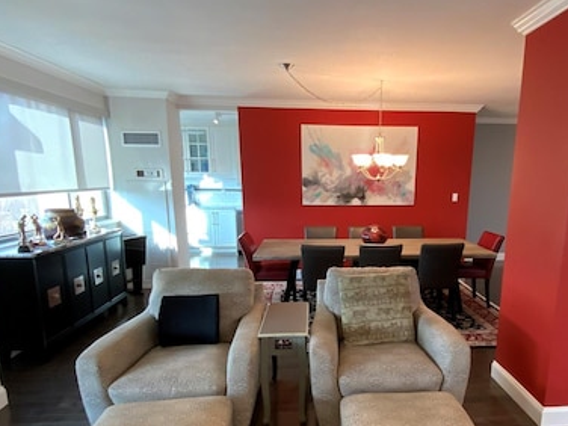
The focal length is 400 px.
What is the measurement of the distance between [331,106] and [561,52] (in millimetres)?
3817

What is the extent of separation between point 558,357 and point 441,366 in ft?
2.43

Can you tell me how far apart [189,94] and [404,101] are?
2894mm

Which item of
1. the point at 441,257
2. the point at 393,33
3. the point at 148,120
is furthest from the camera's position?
the point at 148,120

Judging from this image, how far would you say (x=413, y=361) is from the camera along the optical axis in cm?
214

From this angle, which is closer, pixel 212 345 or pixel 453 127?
pixel 212 345

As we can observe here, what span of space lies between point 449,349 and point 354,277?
0.80 m

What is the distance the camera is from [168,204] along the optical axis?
19.0 feet

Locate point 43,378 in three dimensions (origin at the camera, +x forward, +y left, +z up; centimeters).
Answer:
(323, 177, -126)

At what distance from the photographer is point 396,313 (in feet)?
8.20

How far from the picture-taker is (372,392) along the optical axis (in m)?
2.05

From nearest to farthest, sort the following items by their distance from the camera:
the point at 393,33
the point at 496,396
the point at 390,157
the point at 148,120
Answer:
the point at 496,396 < the point at 393,33 < the point at 390,157 < the point at 148,120

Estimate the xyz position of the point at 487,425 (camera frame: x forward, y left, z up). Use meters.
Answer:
(2.21, -1.26, -1.31)

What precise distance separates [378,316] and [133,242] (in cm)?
377

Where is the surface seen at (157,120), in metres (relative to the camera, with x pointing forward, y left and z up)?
(5.75, 1.57, 1.17)

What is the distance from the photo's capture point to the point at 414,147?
5885mm

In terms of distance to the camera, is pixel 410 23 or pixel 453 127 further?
pixel 453 127

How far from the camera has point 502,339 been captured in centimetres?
266

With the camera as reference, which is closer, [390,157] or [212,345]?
[212,345]

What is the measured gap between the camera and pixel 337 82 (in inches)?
181

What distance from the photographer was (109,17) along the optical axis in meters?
3.01

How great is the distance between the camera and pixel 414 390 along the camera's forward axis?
6.67 feet

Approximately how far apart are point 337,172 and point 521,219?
3.57 metres
